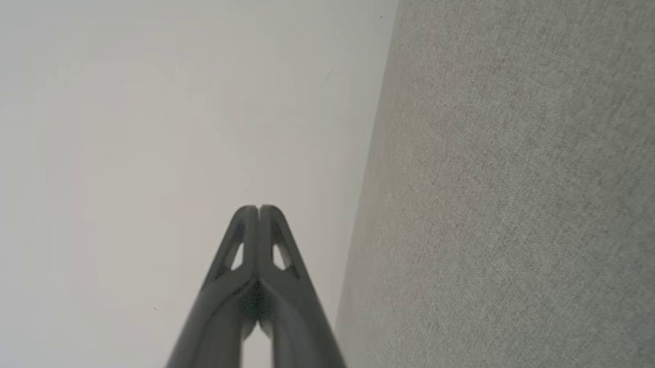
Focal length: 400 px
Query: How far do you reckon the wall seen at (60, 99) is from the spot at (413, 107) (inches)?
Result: 18.8 inches
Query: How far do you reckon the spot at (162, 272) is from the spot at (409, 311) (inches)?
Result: 18.2 inches
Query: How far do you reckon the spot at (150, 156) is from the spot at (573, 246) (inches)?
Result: 20.7 inches
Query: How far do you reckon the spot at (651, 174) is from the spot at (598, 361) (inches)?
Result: 3.0 inches
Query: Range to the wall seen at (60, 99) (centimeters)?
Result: 50.1 centimeters
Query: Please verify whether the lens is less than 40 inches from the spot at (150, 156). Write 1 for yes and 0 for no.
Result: 1
